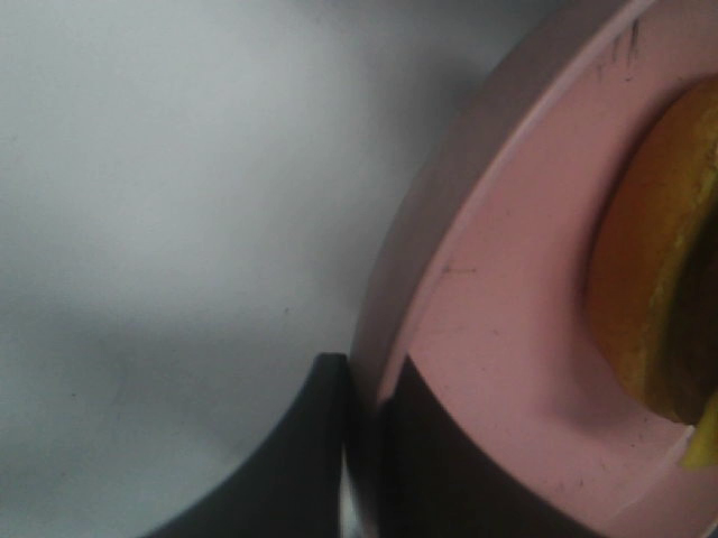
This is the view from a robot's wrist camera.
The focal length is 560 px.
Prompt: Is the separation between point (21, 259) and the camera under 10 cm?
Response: No.

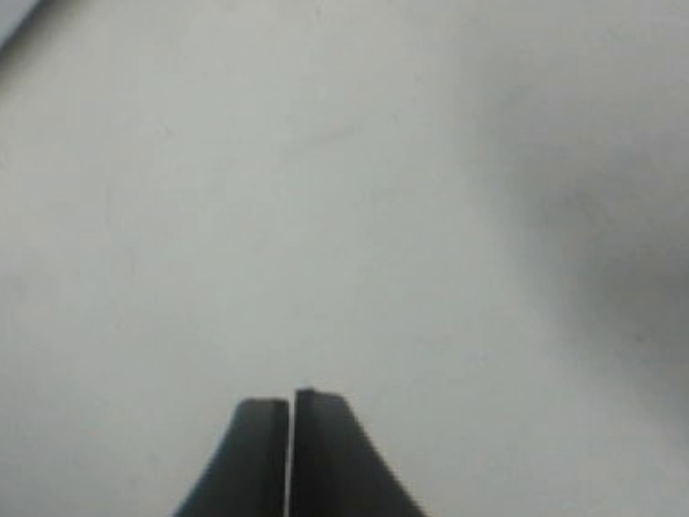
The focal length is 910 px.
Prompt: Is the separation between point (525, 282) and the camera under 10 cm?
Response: No.

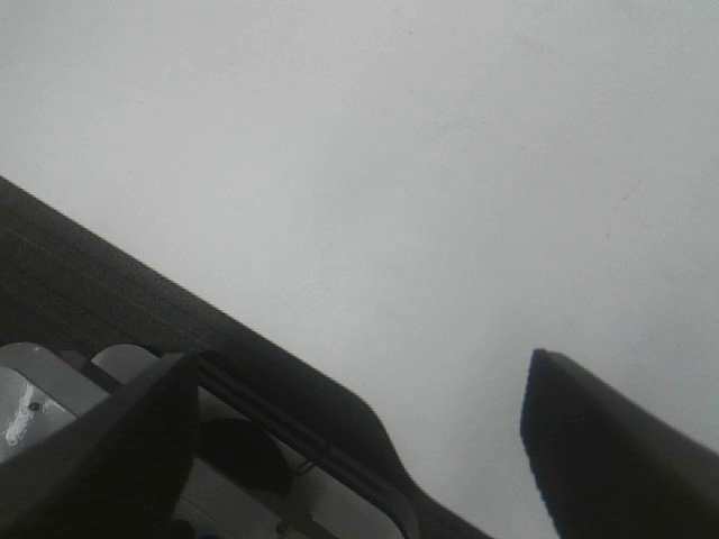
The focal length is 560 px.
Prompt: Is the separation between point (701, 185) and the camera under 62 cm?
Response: Yes.

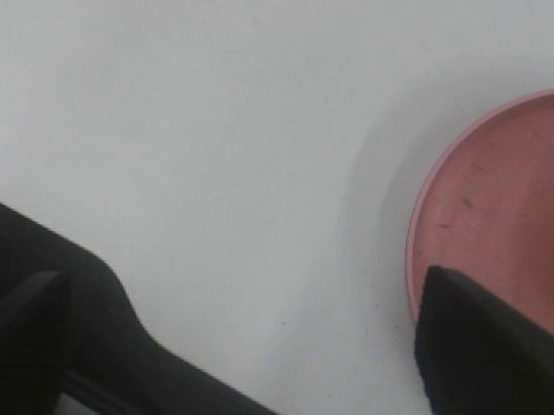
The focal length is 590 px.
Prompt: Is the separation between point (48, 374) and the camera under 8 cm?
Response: No.

